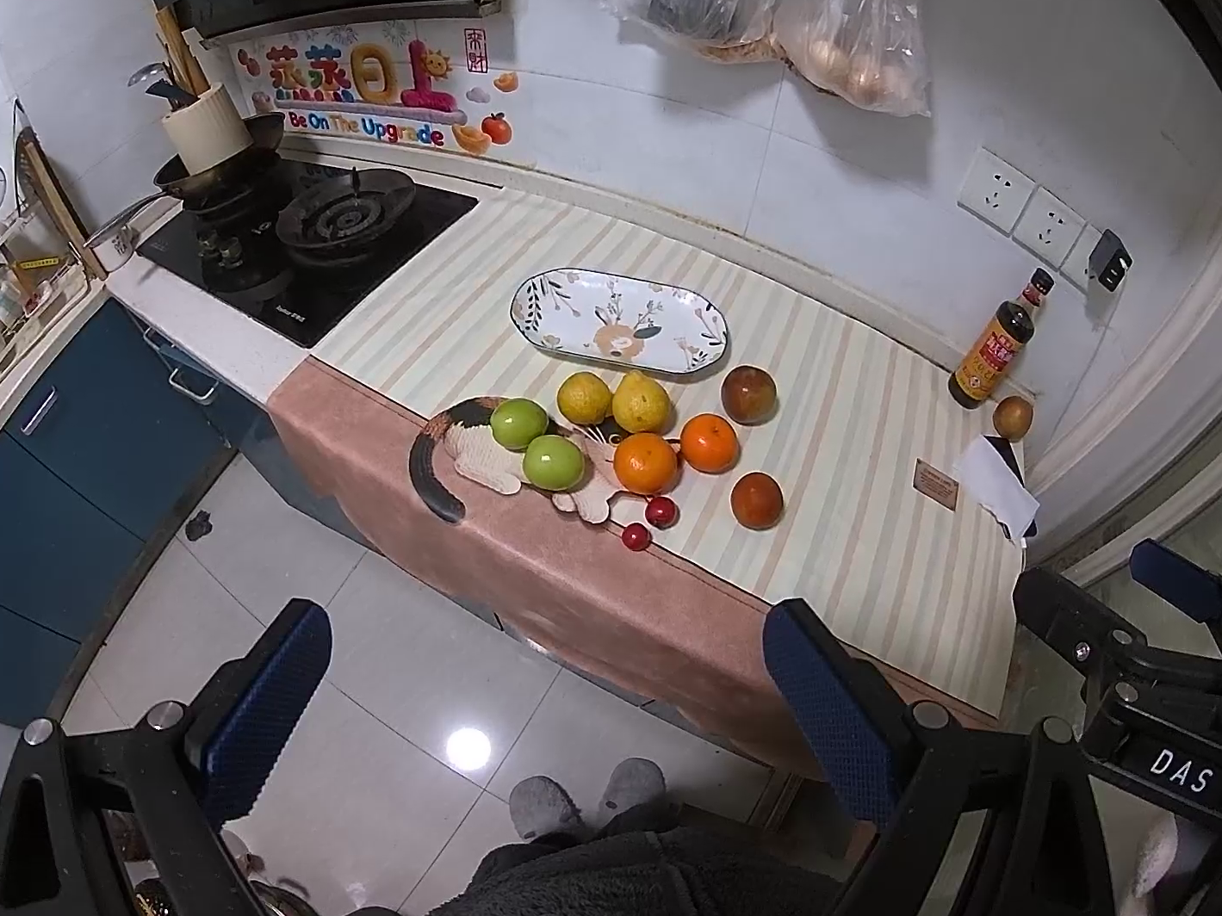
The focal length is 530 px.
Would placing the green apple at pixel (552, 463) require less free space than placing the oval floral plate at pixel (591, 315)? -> Yes
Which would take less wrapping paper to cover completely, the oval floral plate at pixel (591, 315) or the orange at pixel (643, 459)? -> The orange
